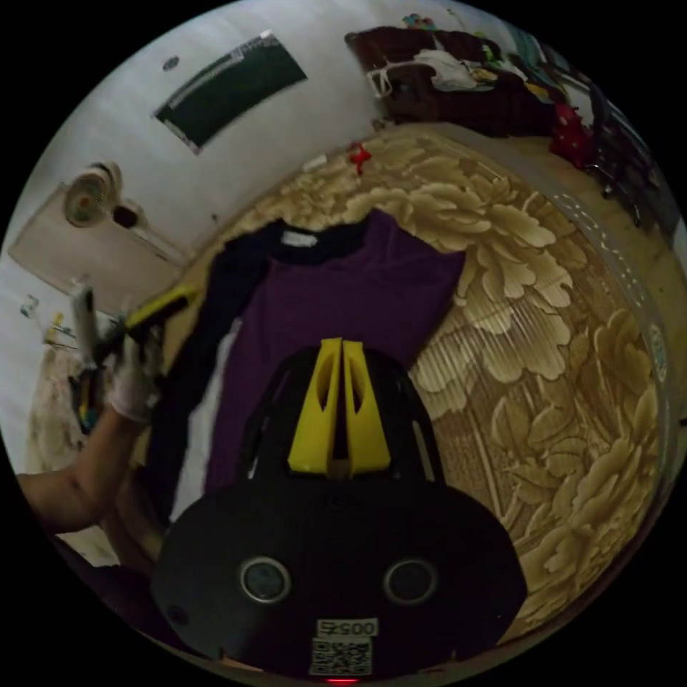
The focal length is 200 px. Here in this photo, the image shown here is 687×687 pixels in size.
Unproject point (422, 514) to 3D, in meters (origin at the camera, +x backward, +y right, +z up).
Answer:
(-0.039, 0.021, -0.044)

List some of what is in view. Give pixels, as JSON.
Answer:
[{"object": "short sleeve shirt", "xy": [336, 300]}, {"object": "floral bed cover", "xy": [545, 358]}]

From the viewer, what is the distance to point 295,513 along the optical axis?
4.0 centimetres

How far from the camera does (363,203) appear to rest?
0.239 meters

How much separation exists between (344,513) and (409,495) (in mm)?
18

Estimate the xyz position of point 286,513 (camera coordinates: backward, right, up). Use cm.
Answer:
(-4.0, -1.5, -4.3)

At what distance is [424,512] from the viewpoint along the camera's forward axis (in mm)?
40

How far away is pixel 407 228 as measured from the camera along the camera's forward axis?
0.650 feet

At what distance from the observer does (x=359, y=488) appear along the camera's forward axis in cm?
4.7

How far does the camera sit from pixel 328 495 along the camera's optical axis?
4.5 cm

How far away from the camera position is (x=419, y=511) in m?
0.040

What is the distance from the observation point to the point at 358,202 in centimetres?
24.3
